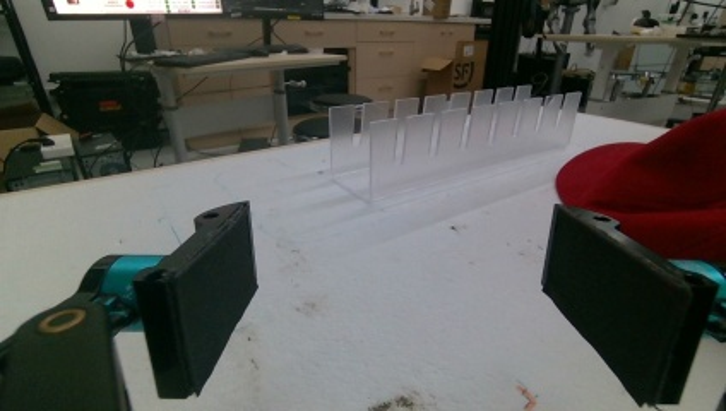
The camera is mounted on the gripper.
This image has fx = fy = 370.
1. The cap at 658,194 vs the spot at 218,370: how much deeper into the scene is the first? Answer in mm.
Estimated 84 millimetres.
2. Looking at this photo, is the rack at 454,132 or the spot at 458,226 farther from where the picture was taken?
The rack at 454,132 is farther.
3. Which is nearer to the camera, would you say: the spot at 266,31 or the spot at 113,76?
It's the spot at 266,31.
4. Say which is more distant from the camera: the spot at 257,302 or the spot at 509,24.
the spot at 509,24
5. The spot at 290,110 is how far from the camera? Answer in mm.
Somewhere near 2560 millimetres.
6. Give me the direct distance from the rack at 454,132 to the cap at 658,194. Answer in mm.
approx 155 millimetres
